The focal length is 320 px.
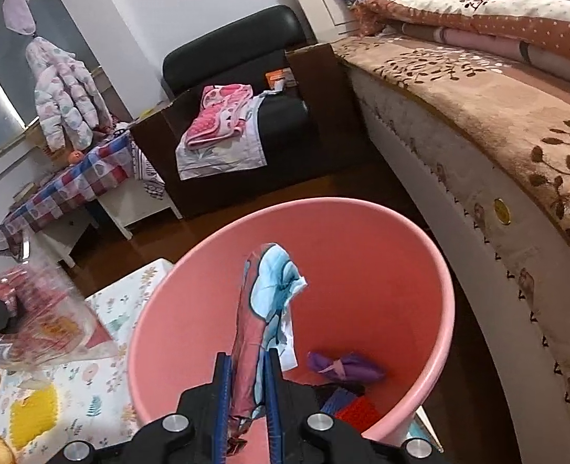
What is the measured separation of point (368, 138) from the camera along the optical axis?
1290 mm

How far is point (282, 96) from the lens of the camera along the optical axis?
1.312 meters

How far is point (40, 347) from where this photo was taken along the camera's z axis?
115 mm

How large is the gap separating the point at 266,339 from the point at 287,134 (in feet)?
4.025

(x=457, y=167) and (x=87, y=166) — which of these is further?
(x=87, y=166)

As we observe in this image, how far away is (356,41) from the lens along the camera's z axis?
4.101ft

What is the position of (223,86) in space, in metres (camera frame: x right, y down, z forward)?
(-0.272, -0.709, 1.432)

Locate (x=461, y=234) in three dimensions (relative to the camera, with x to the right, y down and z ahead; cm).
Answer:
(34.8, -0.7, 57.1)

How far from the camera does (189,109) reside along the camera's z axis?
1.485 metres

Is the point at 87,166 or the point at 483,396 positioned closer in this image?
the point at 483,396

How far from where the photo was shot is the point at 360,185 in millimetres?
1239

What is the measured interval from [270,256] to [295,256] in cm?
16.8

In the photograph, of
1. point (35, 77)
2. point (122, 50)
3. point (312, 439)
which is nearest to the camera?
point (312, 439)

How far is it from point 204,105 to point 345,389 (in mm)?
1424

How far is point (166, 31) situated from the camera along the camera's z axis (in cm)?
160.4

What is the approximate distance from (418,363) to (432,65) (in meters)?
0.644

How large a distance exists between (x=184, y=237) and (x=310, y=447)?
1460 mm

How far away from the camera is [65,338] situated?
0.379ft

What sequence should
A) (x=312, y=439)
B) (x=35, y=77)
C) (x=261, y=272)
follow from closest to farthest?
(x=312, y=439) < (x=261, y=272) < (x=35, y=77)

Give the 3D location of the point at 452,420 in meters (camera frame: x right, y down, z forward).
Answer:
(0.337, 0.341, 0.483)

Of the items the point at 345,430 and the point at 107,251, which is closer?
the point at 345,430

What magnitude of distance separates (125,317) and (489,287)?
1.802ft

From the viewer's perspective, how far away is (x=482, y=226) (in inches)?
17.96
